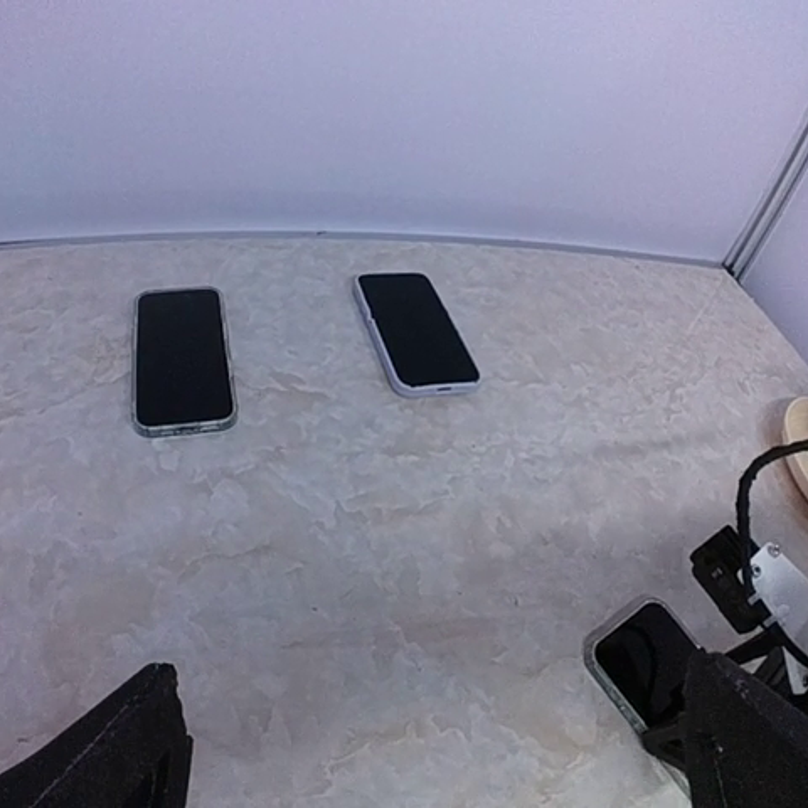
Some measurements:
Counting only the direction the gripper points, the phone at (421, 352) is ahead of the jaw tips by 39.0 centimetres.
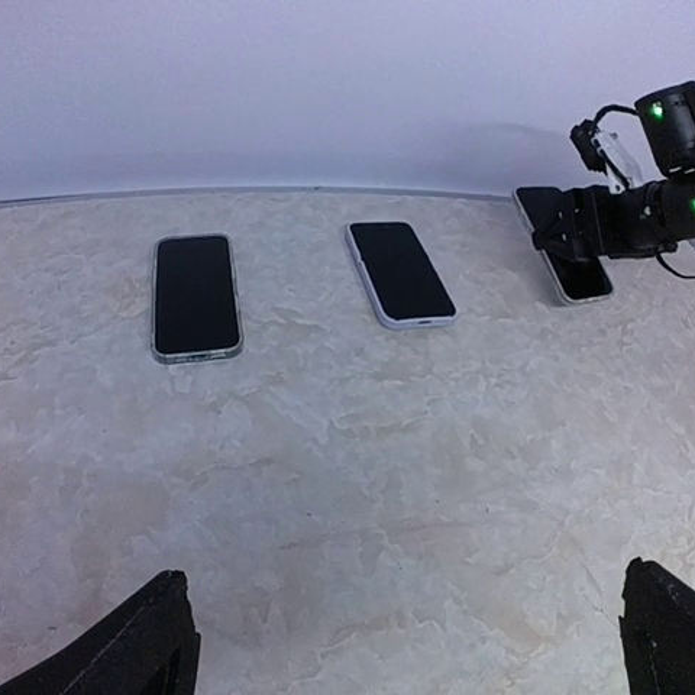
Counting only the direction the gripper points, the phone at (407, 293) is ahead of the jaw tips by 38.4 centimetres.
